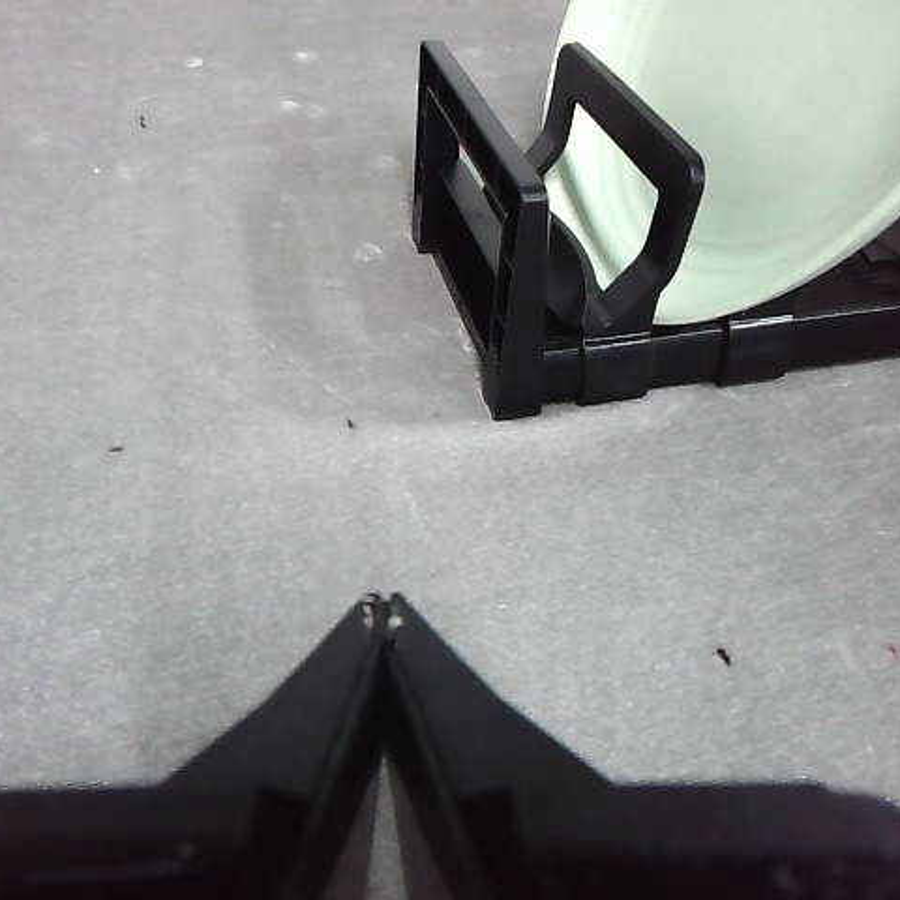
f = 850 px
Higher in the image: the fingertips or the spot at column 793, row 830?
The fingertips
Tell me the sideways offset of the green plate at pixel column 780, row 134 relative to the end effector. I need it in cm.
Right by 12.3 centimeters
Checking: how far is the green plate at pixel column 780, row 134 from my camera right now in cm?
About 26.7 centimeters
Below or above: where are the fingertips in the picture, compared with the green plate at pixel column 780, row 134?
Below
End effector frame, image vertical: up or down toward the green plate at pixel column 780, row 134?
Up
